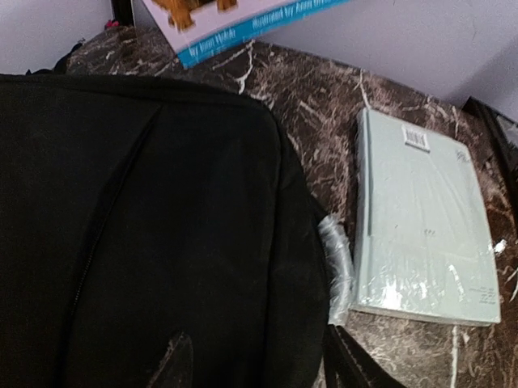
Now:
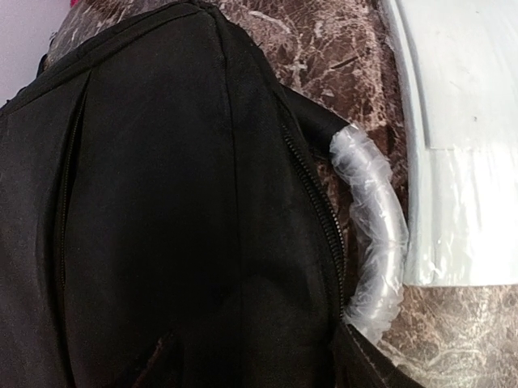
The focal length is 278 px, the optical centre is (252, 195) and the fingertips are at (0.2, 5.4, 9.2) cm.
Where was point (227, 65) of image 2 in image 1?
[283, 151]
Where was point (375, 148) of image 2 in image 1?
[342, 229]
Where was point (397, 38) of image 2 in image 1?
[363, 176]
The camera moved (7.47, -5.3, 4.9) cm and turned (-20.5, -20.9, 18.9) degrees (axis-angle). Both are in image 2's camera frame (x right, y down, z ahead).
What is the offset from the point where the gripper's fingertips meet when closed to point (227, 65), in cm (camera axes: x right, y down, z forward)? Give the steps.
Match in image 1: (283, 151)
Lens distortion: large, but it mostly cancels out here
Corrected for the turn = (283, 151) rotated by (20.5, 20.9, -18.9) degrees = (367, -4)
Disparity in x = 367 - 227 = 140 px
Pixels from centre = 367 - 252 = 115 px
Depth = (focal length * move right - pixels from centre * move ahead) / disparity = (278 * 7.47 - 115 * 4.9) / 140 = (2076.66 - 563.5) / 140 = 1513.16 / 140 = 10.8 cm
Right of the camera: about -1.0 cm
Down from the camera: about -5.4 cm
From the fingertips = (right, down, depth) - fingertips = (-1.0, -5.4, 10.8) - (0.2, 5.4, 9.2) = (-1.2, -10.8, 1.6) cm
Is that point where the fingertips would close? no
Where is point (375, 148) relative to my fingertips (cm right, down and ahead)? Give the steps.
Match in image 1: (342, 229)
Lens distortion: large, but it mostly cancels out here
Corrected for the turn = (342, 229) rotated by (20.5, 20.9, -18.9) degrees = (472, 64)
Disparity in x = 472 - 375 = 97 px
Pixels from centre = 472 - 252 = 220 px
Depth = (focal length * move right - pixels from centre * move ahead) / disparity = (278 * 7.47 - 220 * 4.9) / 97 = (2076.66 - 1078) / 97 = 998.66 / 97 = 10.3 cm
Right of the camera: about 5.0 cm
Down from the camera: about -1.9 cm
From the fingertips = (right, down, depth) - fingertips = (5.0, -1.9, 10.3) - (0.2, 5.4, 9.2) = (4.8, -7.3, 1.1) cm
Is that point where the fingertips would close? no
